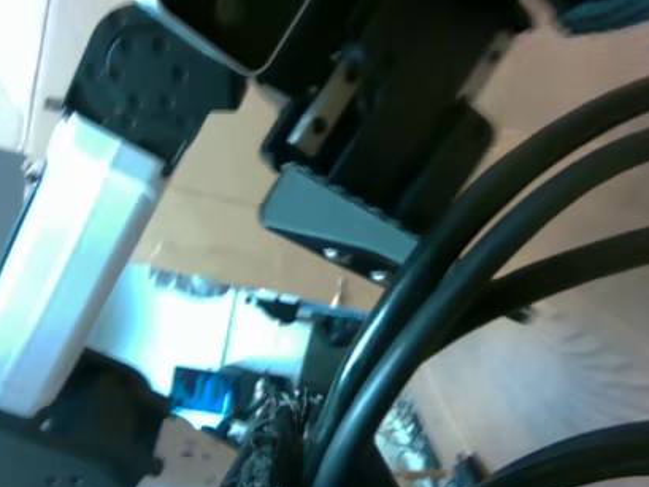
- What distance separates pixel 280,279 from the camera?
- It's roughly 0.944 metres from the lens.
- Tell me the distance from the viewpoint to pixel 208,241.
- 0.914 metres or so.
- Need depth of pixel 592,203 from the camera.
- Approximately 0.468 metres.
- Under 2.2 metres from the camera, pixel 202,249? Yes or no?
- Yes.
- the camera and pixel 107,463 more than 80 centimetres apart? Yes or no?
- No.
